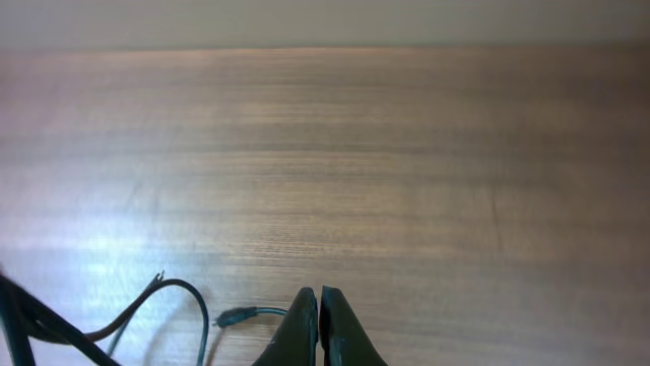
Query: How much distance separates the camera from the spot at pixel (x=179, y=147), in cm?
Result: 48.8
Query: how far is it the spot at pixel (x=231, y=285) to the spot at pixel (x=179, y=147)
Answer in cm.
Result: 22.8
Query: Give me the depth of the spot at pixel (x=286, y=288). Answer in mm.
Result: 376
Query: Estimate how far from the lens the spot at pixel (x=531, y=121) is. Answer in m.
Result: 0.487
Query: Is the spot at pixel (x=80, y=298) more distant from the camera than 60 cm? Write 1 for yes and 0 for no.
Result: 0
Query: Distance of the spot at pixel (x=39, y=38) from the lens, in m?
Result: 0.592
